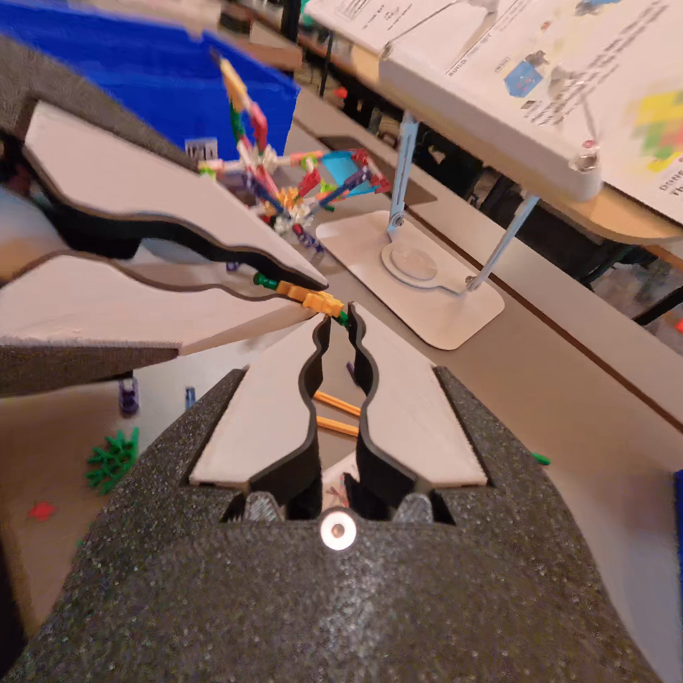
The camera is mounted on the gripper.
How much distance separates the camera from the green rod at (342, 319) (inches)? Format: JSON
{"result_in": 5.4}
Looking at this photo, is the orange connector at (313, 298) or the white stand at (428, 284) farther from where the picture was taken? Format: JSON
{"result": "white stand"}
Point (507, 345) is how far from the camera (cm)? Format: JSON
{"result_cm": 33.9}
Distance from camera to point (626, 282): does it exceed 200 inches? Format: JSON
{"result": false}
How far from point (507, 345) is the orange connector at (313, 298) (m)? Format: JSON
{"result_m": 0.292}
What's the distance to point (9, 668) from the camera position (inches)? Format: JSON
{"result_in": 4.6}
